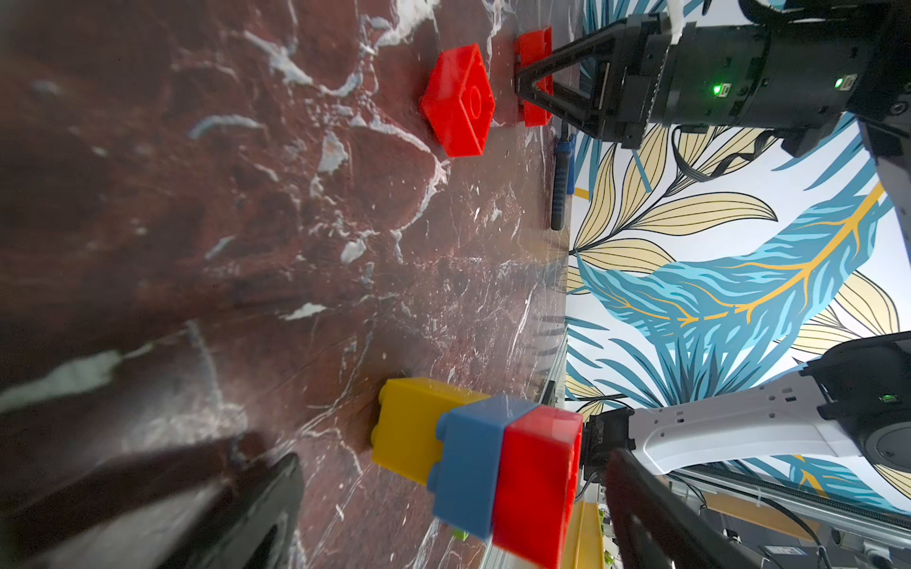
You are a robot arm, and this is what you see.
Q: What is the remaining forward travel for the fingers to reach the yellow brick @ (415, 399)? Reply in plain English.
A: 3 cm in the pointing direction.
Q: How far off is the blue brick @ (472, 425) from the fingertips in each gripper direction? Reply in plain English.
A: 1 cm to the right, 0 cm up and 1 cm forward in the gripper frame.
